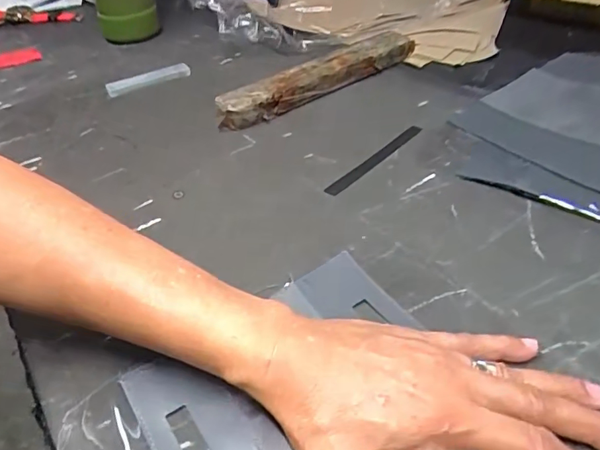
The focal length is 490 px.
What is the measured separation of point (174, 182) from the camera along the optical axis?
46.0cm

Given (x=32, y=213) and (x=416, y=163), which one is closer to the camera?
(x=32, y=213)

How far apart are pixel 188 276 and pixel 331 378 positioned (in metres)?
0.094

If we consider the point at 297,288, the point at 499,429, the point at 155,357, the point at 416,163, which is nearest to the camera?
the point at 499,429

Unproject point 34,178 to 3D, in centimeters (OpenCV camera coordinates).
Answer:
(-16.0, -2.8, 28.7)

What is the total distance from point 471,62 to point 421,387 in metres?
0.563

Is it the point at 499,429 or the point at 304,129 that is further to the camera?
the point at 304,129

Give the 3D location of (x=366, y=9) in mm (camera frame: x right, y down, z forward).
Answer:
(131, -426, 982)

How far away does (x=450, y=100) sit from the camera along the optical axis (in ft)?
1.837

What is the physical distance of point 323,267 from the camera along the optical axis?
1.141 feet

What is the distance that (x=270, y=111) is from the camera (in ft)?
1.798

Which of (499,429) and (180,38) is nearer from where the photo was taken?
(499,429)

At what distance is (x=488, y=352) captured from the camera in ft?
0.946

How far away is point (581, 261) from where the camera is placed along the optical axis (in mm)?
360

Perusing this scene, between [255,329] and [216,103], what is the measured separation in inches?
13.74

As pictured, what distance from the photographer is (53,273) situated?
0.832 ft

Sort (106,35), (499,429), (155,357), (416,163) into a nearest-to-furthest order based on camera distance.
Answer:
(499,429), (155,357), (416,163), (106,35)

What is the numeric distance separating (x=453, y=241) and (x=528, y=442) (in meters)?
0.176

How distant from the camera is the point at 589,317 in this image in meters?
0.320

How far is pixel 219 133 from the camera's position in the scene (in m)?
0.539

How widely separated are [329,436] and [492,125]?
376mm

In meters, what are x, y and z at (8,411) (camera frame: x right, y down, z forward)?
(-0.759, 0.486, 1.237)

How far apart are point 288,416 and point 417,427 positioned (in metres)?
0.061
